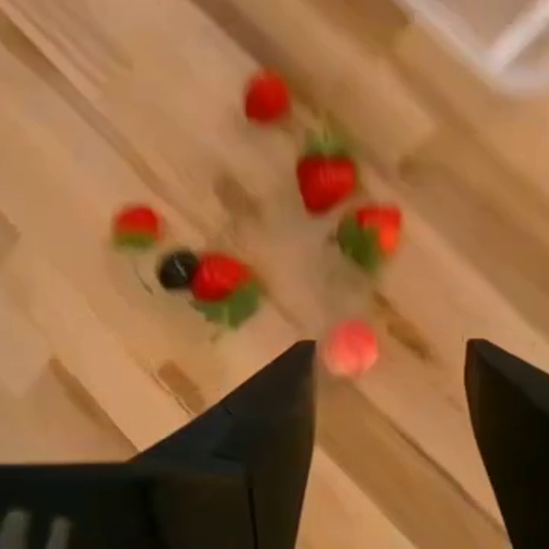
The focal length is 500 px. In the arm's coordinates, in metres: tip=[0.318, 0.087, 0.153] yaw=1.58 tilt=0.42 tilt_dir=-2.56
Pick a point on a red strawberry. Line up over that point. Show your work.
Red strawberry: pixel (269, 93)
Where the gripper would land: (440, 306)
Offset right in the picture ~ -0.092 m
Offset up in the picture ~ 0.117 m
Picture right, in the arm's axes = (cos(yaw), sin(yaw)) = (cos(1.58), sin(1.58)) = (-0.009, 1.000)
Picture up, in the arm's axes = (-sin(yaw), cos(yaw)) = (-1.000, -0.009)
Move = offset right * picture right + offset up * picture up = -0.092 * (-0.009, 1.000) + 0.117 * (-1.000, -0.009) = (-0.116, -0.093) m
New position = tip + move = (0.318, 0.087) + (-0.116, -0.093) = (0.202, -0.006) m
Distance to move = sqrt((-0.116)**2 + (-0.093)**2) = 0.149 m
Lined up before the move (within 0.02 m)? 0.149 >= 0.02, so no
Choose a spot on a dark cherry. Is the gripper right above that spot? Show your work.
Dark cherry: pixel (180, 261)
Where the gripper would land: (440, 306)
Offset right in the picture ~ -0.144 m
Offset up in the picture ~ 0.025 m
Picture right, in the arm's axes = (cos(yaw), sin(yaw)) = (cos(1.58), sin(1.58)) = (-0.009, 1.000)
Picture up, in the arm's axes = (-sin(yaw), cos(yaw)) = (-1.000, -0.009)
Move = offset right * picture right + offset up * picture up = -0.144 * (-0.009, 1.000) + 0.025 * (-1.000, -0.009) = (-0.024, -0.144) m
New position = tip + move = (0.318, 0.087) + (-0.024, -0.144) = (0.294, -0.057) m
Distance to move = sqrt((-0.024)**2 + (-0.144)**2) = 0.146 m
Lined up (within 0.02 m)? 0.146 >= 0.02, so no
